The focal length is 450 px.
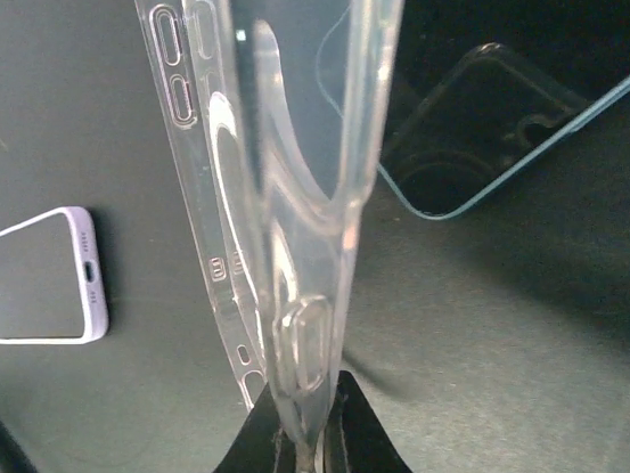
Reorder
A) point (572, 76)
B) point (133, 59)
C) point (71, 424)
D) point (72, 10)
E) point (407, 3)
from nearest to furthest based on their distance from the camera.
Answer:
point (572, 76)
point (407, 3)
point (133, 59)
point (72, 10)
point (71, 424)

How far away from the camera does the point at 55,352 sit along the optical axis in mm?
280

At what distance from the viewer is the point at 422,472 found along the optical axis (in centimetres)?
14.0

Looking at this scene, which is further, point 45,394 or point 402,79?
point 45,394

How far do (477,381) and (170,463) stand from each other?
163mm

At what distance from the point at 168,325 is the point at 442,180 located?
0.146 metres

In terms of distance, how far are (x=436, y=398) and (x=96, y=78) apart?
0.739 feet

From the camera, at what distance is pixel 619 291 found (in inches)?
4.27

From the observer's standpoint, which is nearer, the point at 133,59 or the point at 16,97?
the point at 133,59

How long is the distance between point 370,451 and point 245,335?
125mm

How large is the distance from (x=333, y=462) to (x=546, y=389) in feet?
0.252

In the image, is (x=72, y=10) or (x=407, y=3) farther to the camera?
(x=72, y=10)

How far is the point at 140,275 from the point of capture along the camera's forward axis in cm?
21.9

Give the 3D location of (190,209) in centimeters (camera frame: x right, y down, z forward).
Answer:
(-5.5, -1.2, 19.4)

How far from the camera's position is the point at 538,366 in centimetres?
11.9

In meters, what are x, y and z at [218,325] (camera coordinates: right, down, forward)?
(-0.042, 0.038, 0.189)

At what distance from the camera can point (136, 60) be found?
211 mm

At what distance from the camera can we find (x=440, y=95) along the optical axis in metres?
0.125

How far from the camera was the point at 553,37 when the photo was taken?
109 millimetres

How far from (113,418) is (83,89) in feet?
0.605

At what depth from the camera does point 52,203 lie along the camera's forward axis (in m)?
0.268

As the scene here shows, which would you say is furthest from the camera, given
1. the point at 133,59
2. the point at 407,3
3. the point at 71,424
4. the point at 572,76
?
the point at 71,424

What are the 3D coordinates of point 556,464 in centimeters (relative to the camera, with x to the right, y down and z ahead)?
(6.3, 6.0, 11.8)
